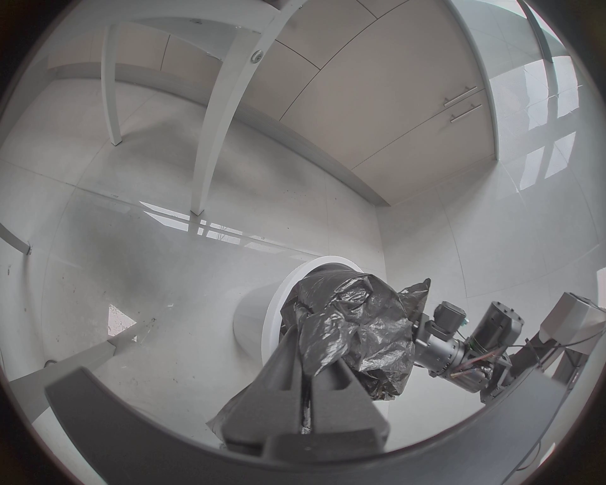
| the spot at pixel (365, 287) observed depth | 0.088 m |
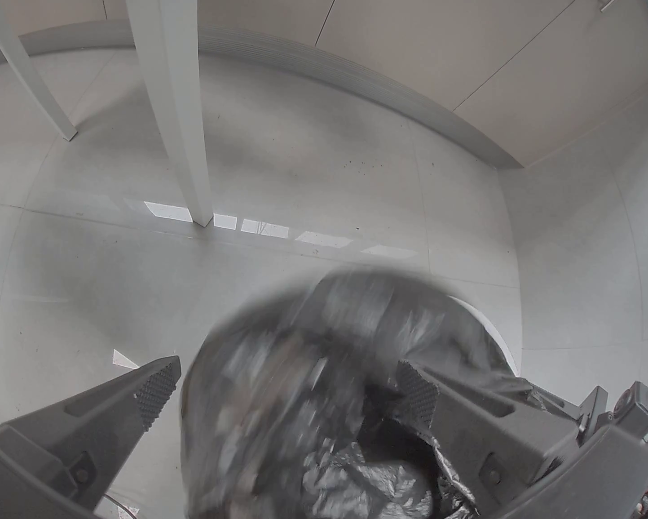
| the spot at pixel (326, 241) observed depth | 0.405 m |
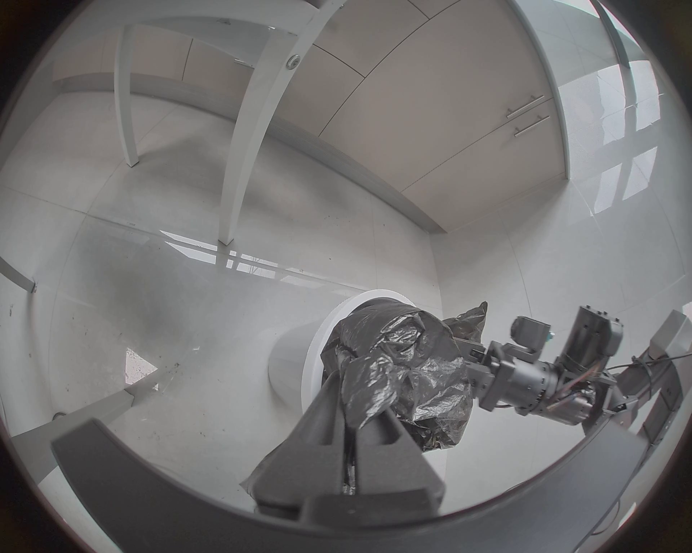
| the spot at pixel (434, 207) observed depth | 0.761 m |
